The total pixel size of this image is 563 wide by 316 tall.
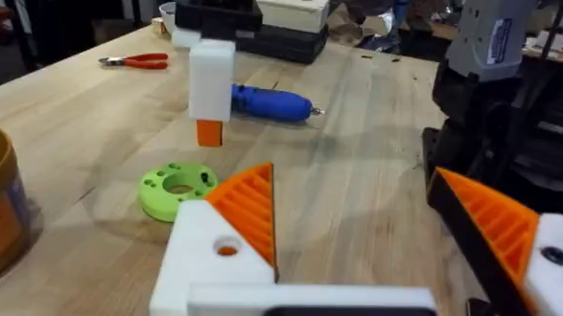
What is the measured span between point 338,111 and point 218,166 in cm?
26.3

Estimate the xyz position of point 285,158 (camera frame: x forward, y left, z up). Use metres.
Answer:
(0.488, -0.005, -0.001)

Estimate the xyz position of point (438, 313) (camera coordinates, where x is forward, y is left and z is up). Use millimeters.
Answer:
(318, -142, -141)

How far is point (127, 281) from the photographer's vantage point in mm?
309

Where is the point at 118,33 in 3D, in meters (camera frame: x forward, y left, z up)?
(2.325, 1.098, 0.841)

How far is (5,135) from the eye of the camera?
0.306m

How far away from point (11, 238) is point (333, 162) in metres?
0.372

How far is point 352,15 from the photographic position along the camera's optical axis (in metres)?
1.563

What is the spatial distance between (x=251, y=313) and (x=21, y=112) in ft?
1.908

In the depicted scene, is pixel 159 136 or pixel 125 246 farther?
pixel 159 136

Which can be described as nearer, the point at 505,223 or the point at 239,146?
the point at 505,223

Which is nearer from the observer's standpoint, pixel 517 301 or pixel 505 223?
pixel 517 301

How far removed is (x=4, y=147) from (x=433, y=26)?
5.614 feet

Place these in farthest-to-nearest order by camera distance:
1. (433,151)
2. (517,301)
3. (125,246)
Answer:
(433,151) > (125,246) > (517,301)

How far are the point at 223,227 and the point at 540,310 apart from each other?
11.9cm

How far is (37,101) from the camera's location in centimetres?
55.0

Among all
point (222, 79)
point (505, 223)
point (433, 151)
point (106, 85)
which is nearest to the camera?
point (505, 223)

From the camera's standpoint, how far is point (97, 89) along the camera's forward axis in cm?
60.5

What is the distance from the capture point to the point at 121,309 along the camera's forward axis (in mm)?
287

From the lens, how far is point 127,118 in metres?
0.536

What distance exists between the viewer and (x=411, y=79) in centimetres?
78.3

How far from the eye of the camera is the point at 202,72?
11.02 inches

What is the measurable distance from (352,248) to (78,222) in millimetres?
288
